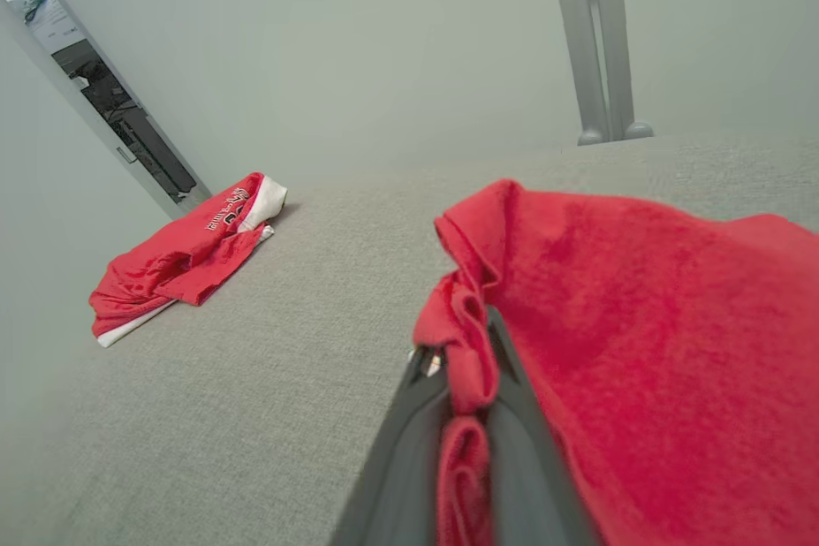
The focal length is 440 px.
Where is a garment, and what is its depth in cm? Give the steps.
Location: (176, 269)
Opposite edges: (94, 322), (284, 199)
Span in the image = sqrt((284 - 94)**2 + (322 - 199)**2) = 226 px
Actual span ~ 22.3 cm
Distance from the camera = focal length * actual span / span in the image = 440 * 22.3 / 226 = 43.4 cm
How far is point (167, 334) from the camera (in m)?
0.383
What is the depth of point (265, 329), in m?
0.326
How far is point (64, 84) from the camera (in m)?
0.743
